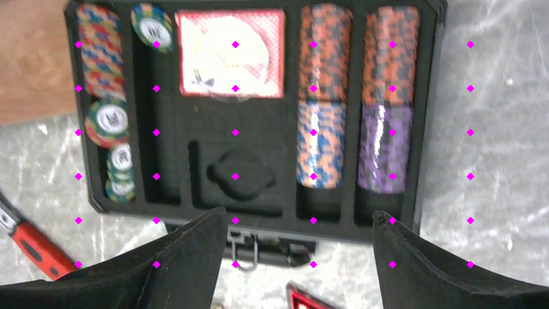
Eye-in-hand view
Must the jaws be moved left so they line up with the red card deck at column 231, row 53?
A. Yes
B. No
A
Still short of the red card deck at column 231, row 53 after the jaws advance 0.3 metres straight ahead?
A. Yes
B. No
B
